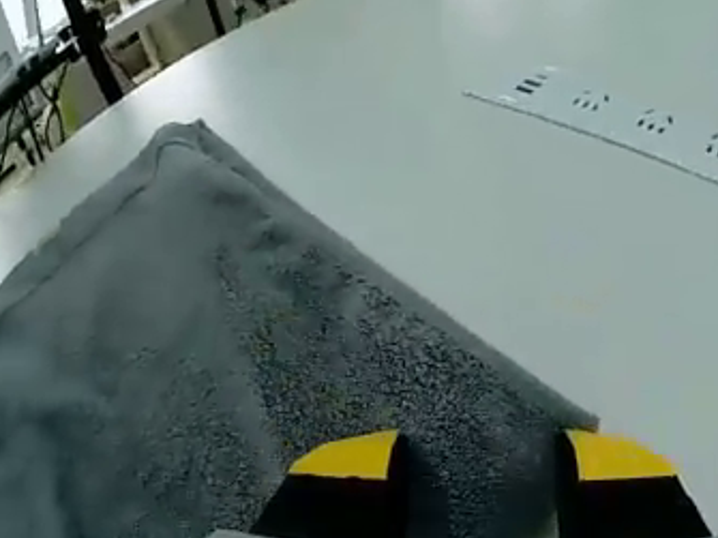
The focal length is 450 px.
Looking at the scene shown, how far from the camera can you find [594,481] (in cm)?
7.8

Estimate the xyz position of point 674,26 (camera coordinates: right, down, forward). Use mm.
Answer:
(257, -208, 274)

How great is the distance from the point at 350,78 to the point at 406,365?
257 mm

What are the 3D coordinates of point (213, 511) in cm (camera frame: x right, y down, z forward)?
(-5.5, 8.3, 13.6)

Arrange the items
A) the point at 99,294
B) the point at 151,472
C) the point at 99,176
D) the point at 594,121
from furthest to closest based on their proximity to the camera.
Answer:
the point at 99,176, the point at 99,294, the point at 594,121, the point at 151,472

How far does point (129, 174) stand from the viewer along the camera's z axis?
324 millimetres

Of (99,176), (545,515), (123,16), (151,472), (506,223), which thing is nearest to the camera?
(545,515)

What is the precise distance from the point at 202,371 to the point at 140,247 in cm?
11.6

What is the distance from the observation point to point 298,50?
1.363ft

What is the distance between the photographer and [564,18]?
0.323 meters

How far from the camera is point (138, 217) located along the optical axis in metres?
0.280

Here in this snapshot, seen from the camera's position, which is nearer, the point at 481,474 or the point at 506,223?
the point at 481,474

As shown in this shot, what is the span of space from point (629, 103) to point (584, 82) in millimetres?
38

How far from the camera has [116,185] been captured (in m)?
0.324

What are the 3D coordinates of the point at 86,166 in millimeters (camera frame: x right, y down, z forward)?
(-291, -95, 401)

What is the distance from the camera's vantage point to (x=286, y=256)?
0.670 ft

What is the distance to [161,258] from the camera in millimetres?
240

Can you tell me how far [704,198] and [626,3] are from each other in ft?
0.976

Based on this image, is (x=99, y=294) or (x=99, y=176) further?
(x=99, y=176)

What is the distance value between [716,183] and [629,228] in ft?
0.197

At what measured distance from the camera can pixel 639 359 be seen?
128 millimetres

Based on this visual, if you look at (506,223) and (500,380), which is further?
(506,223)

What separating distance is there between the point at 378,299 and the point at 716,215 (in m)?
0.151
